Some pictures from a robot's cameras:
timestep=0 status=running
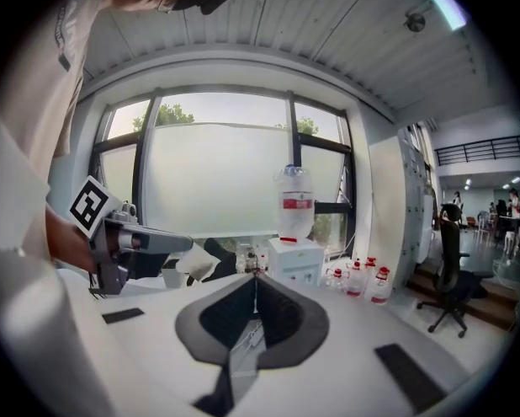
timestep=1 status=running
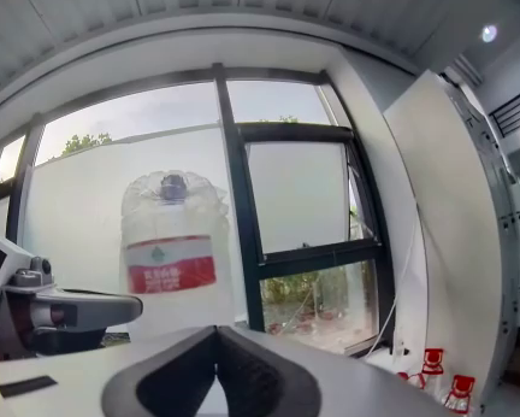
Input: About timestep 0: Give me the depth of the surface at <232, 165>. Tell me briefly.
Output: Looks like 123.9 cm.
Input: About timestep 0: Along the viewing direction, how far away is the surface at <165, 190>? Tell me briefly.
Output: Close to 111.6 cm.
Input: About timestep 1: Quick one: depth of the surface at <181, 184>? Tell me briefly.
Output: Looks like 33.9 cm.
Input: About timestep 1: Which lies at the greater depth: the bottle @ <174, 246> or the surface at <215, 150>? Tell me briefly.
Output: Looks like the surface at <215, 150>.
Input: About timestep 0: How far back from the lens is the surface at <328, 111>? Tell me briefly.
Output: Approximately 145.1 cm.
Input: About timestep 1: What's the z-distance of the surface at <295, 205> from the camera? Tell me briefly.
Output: Looks like 114.6 cm.
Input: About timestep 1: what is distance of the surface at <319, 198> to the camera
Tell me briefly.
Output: 121.1 cm or so.
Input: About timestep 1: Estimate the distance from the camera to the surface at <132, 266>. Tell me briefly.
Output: Looks like 28.1 cm.
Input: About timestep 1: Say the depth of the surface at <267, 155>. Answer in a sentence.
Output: It's about 117.0 cm away.
